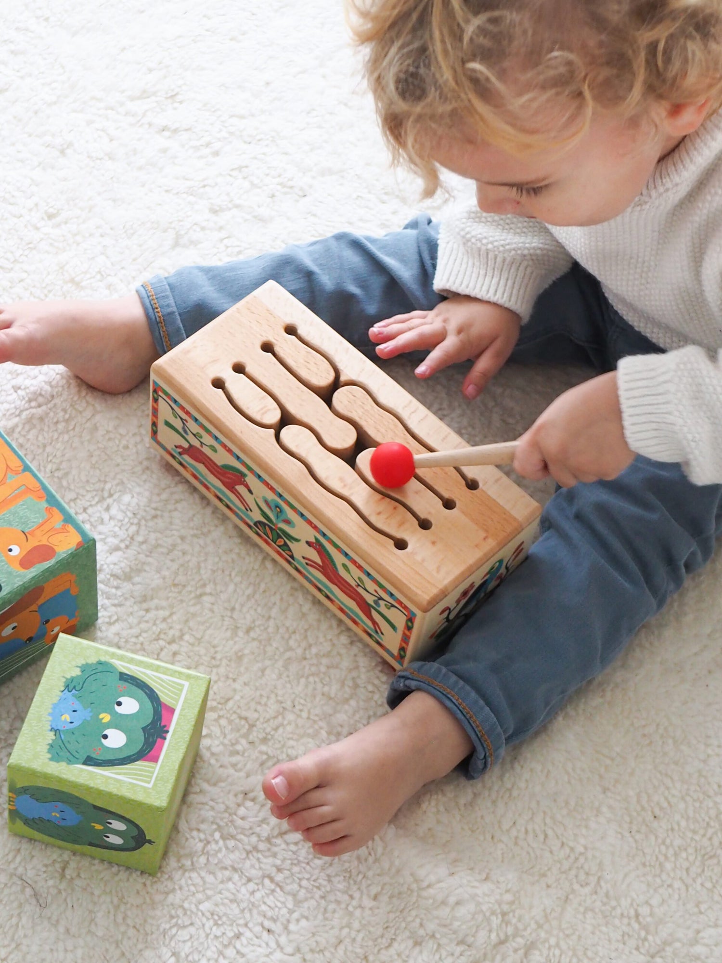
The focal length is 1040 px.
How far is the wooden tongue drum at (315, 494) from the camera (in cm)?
80.6
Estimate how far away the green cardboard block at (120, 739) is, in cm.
67.9
